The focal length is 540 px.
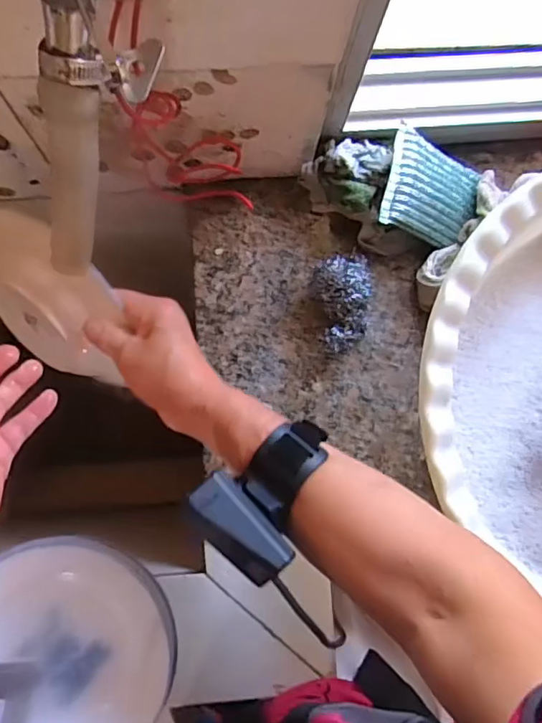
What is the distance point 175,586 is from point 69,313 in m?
0.24

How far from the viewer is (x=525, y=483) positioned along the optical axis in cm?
43.3

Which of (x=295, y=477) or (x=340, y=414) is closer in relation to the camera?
(x=295, y=477)

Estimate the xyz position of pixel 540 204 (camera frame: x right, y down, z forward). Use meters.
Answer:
(0.196, -0.115, 0.396)

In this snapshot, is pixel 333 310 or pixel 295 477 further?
pixel 333 310

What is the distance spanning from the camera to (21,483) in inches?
37.19

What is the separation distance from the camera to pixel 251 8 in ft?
1.01

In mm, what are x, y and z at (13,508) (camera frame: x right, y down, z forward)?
(-450, 257, 953)

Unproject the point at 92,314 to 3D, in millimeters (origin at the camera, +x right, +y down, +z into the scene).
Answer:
(-130, -34, 397)

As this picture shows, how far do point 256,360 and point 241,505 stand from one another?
190 mm

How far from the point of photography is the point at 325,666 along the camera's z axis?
1.521ft

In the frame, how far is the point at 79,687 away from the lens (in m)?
0.42

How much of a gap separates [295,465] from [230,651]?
0.754 ft

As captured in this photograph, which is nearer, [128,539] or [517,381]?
[517,381]

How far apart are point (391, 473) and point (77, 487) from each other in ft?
2.25

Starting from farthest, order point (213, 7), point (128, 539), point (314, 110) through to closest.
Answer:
point (128, 539) → point (314, 110) → point (213, 7)

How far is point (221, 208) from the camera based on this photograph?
509 mm

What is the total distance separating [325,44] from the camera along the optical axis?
34.2 centimetres

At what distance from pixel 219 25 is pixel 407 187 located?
21.1cm

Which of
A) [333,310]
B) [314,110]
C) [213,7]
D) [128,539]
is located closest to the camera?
[213,7]

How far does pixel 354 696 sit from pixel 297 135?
1.469 ft

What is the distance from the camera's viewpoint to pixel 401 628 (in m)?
0.30

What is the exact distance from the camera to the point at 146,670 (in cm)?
41.5
